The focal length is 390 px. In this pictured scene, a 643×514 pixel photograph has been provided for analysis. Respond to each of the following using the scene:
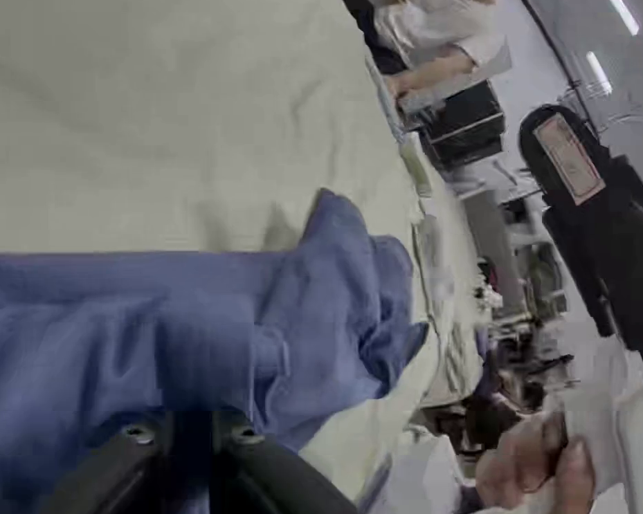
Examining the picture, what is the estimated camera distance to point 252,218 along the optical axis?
23.8 cm

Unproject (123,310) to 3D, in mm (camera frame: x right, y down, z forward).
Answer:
(-62, 18, 114)

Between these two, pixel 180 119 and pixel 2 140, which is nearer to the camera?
pixel 2 140

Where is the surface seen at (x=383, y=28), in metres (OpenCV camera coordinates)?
(0.309, -0.898, 1.440)

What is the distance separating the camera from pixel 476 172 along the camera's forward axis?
638.6 centimetres

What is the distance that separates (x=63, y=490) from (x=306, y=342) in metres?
0.145

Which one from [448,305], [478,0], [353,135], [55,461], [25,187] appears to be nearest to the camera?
[55,461]

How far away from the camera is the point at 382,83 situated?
945 mm

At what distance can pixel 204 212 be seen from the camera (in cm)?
19.7

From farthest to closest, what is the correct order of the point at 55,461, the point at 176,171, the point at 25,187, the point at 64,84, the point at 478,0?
the point at 478,0, the point at 176,171, the point at 64,84, the point at 25,187, the point at 55,461

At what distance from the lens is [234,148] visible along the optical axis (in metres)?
0.241

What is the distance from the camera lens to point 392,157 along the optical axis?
0.691 meters

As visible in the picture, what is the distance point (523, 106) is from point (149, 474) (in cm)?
694.2

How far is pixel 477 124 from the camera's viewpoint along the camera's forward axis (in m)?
5.779

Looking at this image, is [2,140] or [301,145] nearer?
[2,140]

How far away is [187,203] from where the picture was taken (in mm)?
187

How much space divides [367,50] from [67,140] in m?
0.975

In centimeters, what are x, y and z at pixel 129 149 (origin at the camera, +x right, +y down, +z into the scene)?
(-8.6, -5.0, 15.9)

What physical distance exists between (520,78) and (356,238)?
681.2 centimetres

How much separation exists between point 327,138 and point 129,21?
254mm

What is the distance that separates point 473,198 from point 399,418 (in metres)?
3.383

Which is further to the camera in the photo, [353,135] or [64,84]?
[353,135]

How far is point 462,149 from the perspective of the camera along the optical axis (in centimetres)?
620.0
